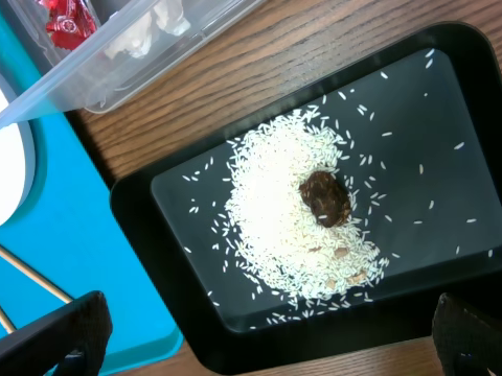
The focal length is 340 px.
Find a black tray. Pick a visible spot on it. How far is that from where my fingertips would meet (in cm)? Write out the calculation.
Where the fingertips would meet: at (269, 311), depth ≈ 9.5 cm
Black tray: at (481, 124), depth ≈ 21.5 cm
Ahead = object depth - fingertip depth = 21.5 - 9.5 = 12.0 cm
Right of the fingertips ≈ 13.5 cm
Down from the fingertips ≈ -7.4 cm
Straight-line distance = √(ahead² + right² + down²) = √(12.0² + 13.5² + (-7.4)²) = 19.5 cm
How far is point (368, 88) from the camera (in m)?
0.226
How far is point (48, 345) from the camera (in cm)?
7.0
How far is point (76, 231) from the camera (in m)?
0.325
